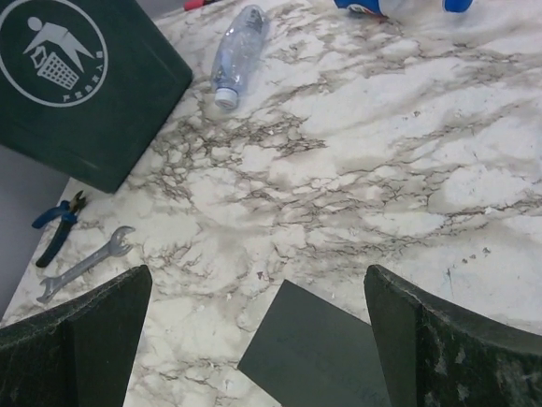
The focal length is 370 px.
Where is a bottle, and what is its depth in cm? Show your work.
Position in the image: (241, 44)
Edges: (219, 48), (254, 63)
Size in pixels = √((254 - 219)² + (63 - 48)²) = 38 px
True size ≈ 5.9 cm
Distance from the camera = focal length · true size / size in pixels = 370 · 5.9 / 38 = 57.4 cm
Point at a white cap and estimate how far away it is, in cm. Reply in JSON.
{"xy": [226, 97], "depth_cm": 52.5}
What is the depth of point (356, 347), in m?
0.31
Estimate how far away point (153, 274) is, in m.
0.50
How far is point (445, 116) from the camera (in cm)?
37.4
